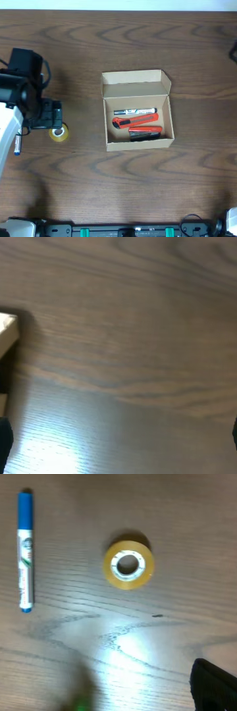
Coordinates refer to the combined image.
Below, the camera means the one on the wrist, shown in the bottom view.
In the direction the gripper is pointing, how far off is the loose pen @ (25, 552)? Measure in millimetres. 172mm
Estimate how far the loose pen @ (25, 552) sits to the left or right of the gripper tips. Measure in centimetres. Left by 7cm
